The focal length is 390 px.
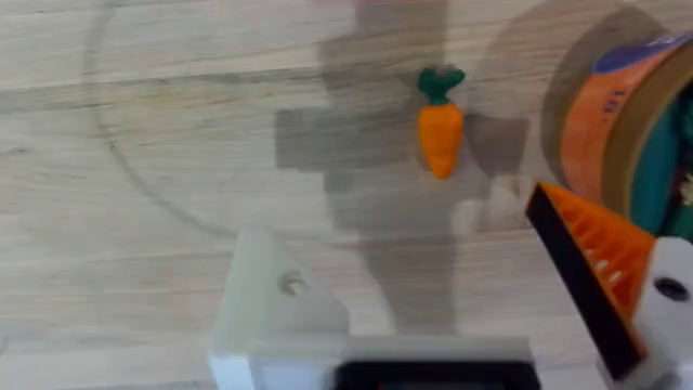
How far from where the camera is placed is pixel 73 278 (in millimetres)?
319

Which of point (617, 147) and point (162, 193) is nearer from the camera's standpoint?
point (617, 147)

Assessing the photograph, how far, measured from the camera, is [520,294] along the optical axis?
33.1 centimetres

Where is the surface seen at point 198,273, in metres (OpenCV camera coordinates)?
(-0.117, 0.060, 0.320)

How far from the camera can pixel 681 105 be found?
0.200m

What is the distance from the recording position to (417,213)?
31.0 cm

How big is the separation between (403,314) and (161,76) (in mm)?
263

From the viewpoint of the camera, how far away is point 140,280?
0.321 metres

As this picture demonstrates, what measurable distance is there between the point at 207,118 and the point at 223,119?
0.012 m

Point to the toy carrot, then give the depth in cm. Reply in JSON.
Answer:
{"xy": [440, 129], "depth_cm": 25.7}

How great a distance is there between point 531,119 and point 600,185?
0.082 metres

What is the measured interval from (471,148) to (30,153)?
0.327 m

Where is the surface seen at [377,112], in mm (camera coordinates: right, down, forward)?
(25, -63, 287)

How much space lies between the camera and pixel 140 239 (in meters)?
0.311

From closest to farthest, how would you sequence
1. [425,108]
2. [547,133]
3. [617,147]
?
[617,147], [425,108], [547,133]

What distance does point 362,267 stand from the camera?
1.053ft

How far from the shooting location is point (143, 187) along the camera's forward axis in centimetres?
30.0

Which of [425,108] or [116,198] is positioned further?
[116,198]
